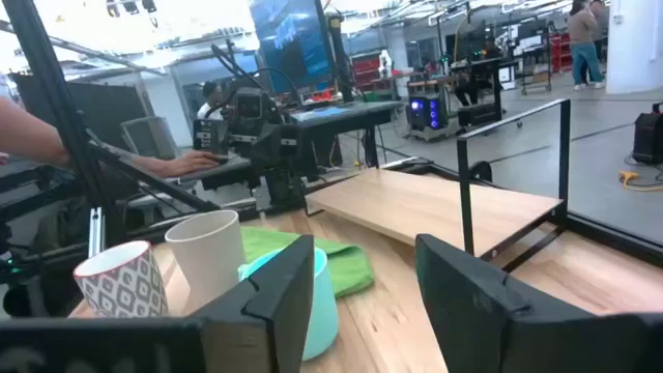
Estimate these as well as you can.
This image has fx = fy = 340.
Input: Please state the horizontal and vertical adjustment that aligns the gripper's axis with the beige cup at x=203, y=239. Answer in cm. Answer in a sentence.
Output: The alignment correction needed for the beige cup at x=203, y=239 in the gripper frame is 17.0 cm left and 14.9 cm down.
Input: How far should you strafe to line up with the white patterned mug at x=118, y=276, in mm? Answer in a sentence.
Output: I need to move sideways to line up with the white patterned mug at x=118, y=276, and the move is 257 mm left.
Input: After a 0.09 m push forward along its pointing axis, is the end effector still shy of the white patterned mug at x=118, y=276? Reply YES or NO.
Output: YES
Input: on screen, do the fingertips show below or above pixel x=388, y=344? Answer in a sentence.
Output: The fingertips appear above pixel x=388, y=344 in the camera image.
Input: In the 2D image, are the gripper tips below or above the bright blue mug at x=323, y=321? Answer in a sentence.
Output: The gripper tips appear above the bright blue mug at x=323, y=321 in the 2D image.
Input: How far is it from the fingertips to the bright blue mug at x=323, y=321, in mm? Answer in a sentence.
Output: The distance from the fingertips to the bright blue mug at x=323, y=321 is 223 mm.
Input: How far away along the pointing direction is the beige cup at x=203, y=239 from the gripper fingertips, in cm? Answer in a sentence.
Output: Depth-wise, along the approach, the beige cup at x=203, y=239 lies in front of the fingers by 26.7 cm.
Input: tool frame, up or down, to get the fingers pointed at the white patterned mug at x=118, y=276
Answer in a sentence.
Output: To aim directly at the white patterned mug at x=118, y=276, the end effector must shift, in its own frame, down.
